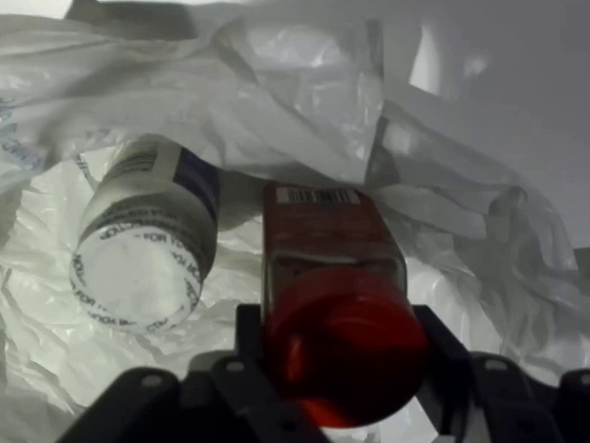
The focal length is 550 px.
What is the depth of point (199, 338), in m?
0.250
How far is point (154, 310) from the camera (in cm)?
17.0
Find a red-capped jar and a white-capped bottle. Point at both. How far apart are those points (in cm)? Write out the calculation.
Red-capped jar: at (337, 290), depth ≈ 14.2 cm
White-capped bottle: at (139, 260), depth ≈ 16.1 cm
Difference in the image plane ≈ 5.5 cm
Depth difference = 16.1 - 14.2 = 1.9 cm
Total distance = √(difference in the image plane² + depth difference²) = √(5.5² + 1.9²) = 5.8 cm
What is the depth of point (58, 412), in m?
0.308
